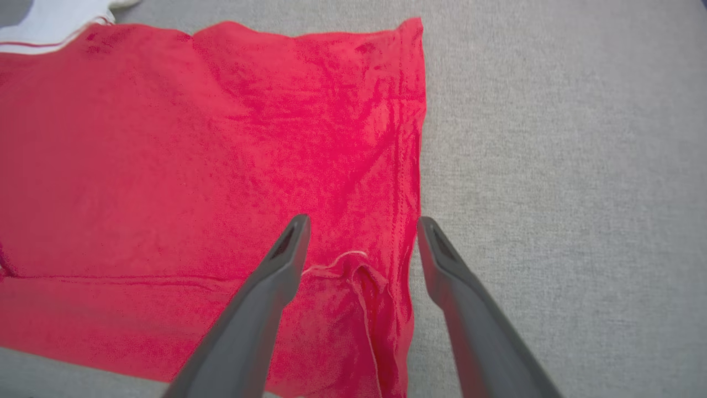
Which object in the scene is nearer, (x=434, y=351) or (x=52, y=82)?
(x=434, y=351)

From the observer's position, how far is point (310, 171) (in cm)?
17.8

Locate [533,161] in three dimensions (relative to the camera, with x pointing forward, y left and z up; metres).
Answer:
(0.175, -0.118, 0.023)

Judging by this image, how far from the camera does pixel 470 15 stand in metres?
0.215

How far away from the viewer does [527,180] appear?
6.75 inches

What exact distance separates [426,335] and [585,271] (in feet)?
0.336

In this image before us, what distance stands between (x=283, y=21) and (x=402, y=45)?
104mm

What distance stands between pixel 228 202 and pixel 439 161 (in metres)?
0.141

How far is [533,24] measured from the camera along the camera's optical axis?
210 mm

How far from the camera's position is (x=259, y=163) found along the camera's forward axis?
18.1cm

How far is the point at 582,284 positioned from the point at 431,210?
98 millimetres

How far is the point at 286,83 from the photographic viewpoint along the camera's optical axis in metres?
0.196

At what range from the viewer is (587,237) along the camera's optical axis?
16.1 centimetres

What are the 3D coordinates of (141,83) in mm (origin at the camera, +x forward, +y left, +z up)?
(209, 167, 90)

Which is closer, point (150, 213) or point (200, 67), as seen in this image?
point (150, 213)

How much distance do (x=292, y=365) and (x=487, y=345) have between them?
127 millimetres

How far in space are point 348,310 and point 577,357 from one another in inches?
5.22

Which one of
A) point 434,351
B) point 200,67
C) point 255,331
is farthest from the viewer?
point 200,67

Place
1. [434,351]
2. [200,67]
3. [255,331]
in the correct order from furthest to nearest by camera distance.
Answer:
[200,67] > [434,351] > [255,331]

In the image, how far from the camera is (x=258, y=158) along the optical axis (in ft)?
0.597

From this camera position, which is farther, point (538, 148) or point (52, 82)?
point (52, 82)

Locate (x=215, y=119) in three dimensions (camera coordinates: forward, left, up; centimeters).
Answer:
(19.2, 9.8, 5.6)

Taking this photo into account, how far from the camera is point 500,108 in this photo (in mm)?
187
